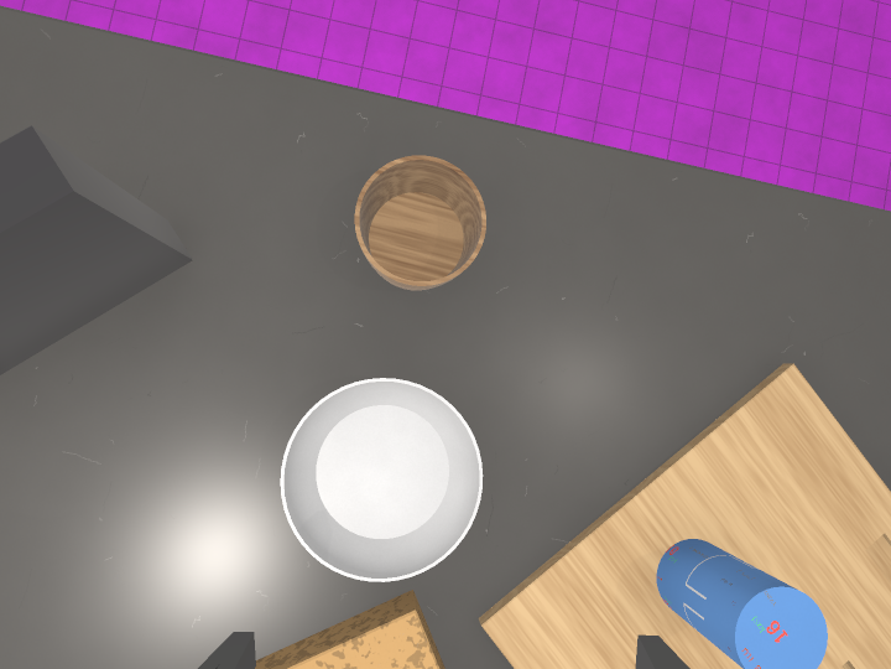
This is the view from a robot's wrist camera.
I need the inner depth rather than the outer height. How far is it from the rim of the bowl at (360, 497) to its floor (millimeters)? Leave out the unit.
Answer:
19
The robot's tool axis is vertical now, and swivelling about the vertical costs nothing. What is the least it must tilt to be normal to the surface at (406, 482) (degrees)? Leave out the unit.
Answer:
0
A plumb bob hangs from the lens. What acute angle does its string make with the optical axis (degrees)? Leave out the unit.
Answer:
6
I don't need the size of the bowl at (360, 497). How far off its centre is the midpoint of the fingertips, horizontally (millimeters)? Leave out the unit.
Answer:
16
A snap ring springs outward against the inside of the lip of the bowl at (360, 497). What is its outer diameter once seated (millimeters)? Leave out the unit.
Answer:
78
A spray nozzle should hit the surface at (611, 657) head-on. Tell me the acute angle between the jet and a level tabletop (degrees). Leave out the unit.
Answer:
90
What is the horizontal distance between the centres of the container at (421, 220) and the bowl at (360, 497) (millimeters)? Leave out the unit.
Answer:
102
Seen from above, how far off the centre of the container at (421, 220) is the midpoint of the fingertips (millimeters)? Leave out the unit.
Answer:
111
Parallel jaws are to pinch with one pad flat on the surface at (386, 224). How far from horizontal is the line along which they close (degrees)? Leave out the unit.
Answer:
90
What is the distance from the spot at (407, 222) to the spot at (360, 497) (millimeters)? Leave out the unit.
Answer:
121
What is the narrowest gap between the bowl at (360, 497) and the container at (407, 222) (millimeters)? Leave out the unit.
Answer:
37
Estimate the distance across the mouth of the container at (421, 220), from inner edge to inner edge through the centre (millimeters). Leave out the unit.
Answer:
48
